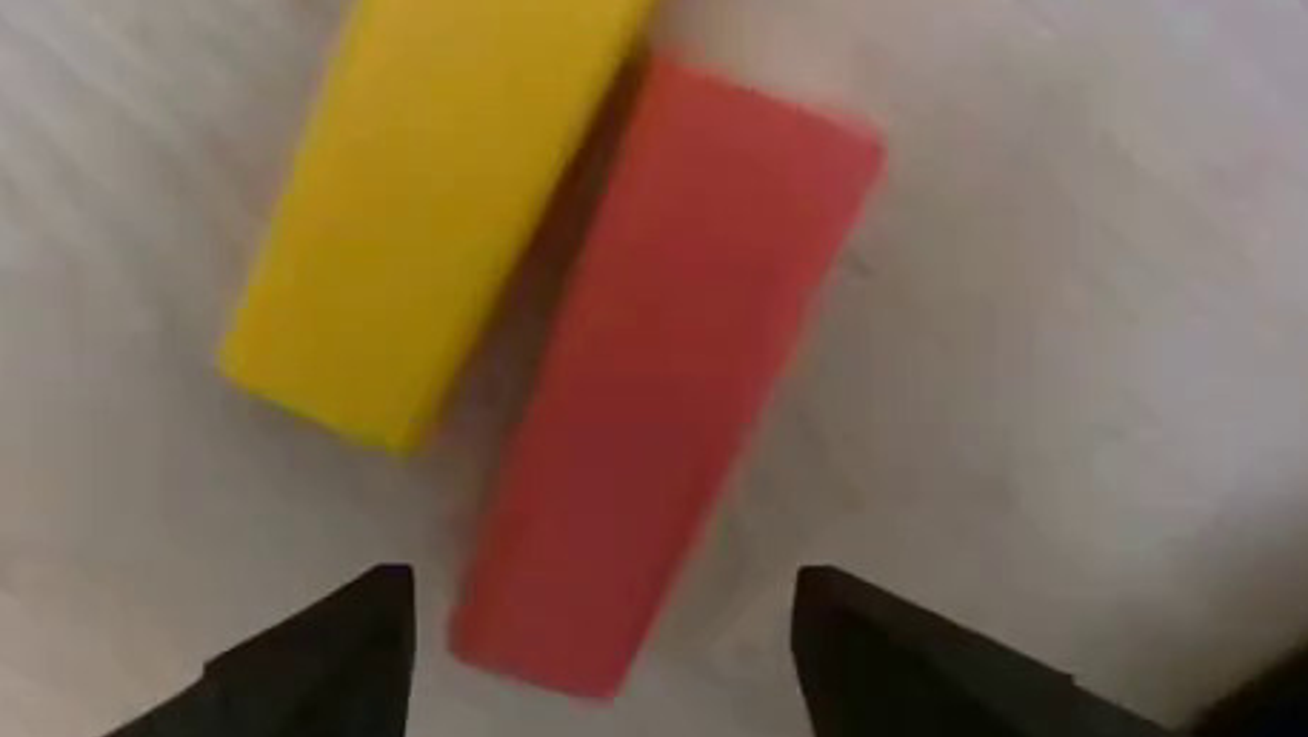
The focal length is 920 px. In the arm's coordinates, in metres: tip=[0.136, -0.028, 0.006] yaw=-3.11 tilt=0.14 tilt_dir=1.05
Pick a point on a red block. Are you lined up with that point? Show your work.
Red block: at (663, 364)
Where the gripper would land: (615, 588)
Error right in the image: about 0.003 m
Error up in the image: about 0.029 m
Image right, in the arm's axes = (cos(yaw), sin(yaw)) = (cos(-3.11), sin(-3.11)) = (-1.000, -0.032)
Image up, in the arm's axes = (-sin(yaw), cos(yaw)) = (0.032, -1.000)
Move = error right * image right + error up * image up = 0.003 * (-1.000, -0.032) + 0.029 * (0.032, -1.000) = (-0.002, -0.029) m
Goal = tip + move = (0.136, -0.028) + (-0.002, -0.029) = (0.134, -0.057) m
Distance to move = sqrt((-0.002)^2 + (-0.029)^2) = 0.029 m
Lined up (within 0.02 m)? 0.029 >= 0.02, so no
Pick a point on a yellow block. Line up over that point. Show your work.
Yellow block: at (446, 164)
Where the gripper would land: (615, 588)
Error right in the image: about -0.018 m
Error up in the image: about 0.049 m
Image right, in the arm's axes = (cos(yaw), sin(yaw)) = (cos(-3.11), sin(-3.11)) = (-1.000, -0.032)
Image up, in the arm's axes = (-sin(yaw), cos(yaw)) = (0.032, -1.000)
Move = error right * image right + error up * image up = -0.018 * (-1.000, -0.032) + 0.049 * (0.032, -1.000) = (0.020, -0.048) m
Goal = tip + move = (0.136, -0.028) + (0.020, -0.048) = (0.156, -0.076) m
Distance to move = sqrt(0.020^2 + (-0.048)^2) = 0.052 m
Already lined up (within 0.02 m)? 0.052 >= 0.02, so no
